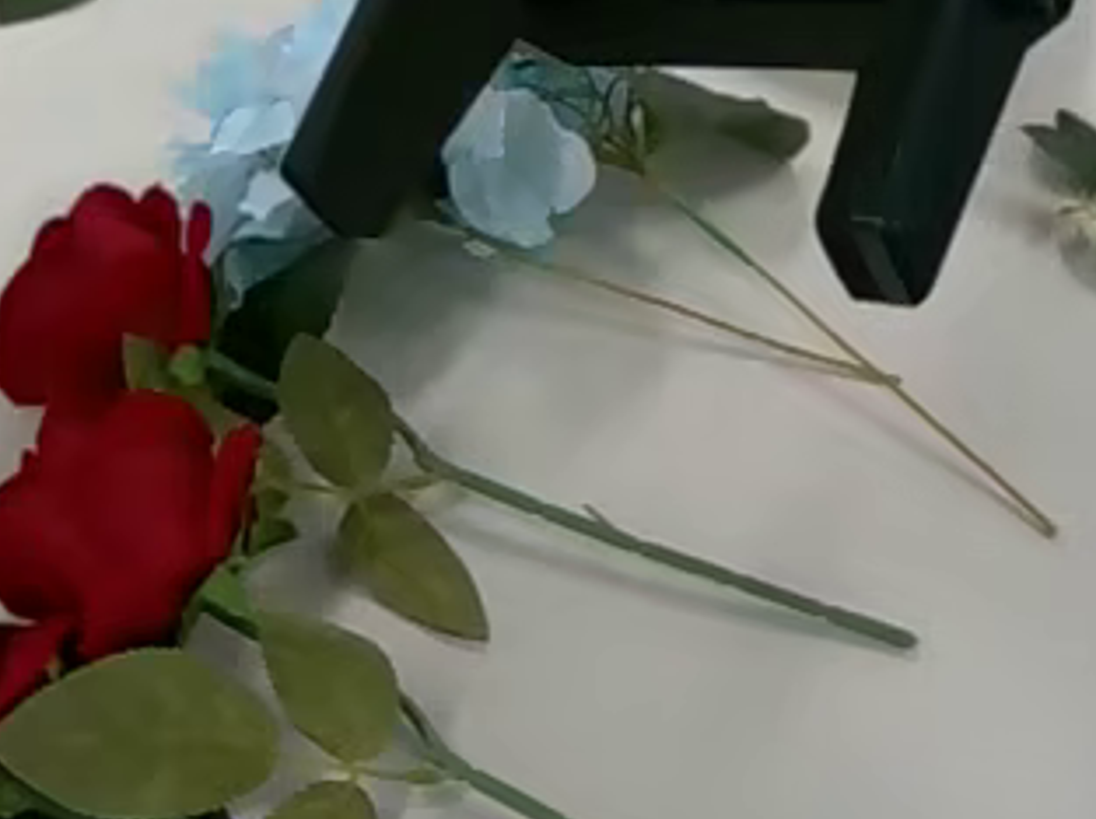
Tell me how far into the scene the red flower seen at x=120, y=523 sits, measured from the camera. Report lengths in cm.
35.8 cm

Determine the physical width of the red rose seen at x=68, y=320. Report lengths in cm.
6.3 cm

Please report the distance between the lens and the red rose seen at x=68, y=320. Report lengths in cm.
40.4 cm

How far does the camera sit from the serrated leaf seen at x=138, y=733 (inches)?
13.6 in

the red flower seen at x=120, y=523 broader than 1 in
yep

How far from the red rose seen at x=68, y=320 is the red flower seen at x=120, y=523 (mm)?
76 mm

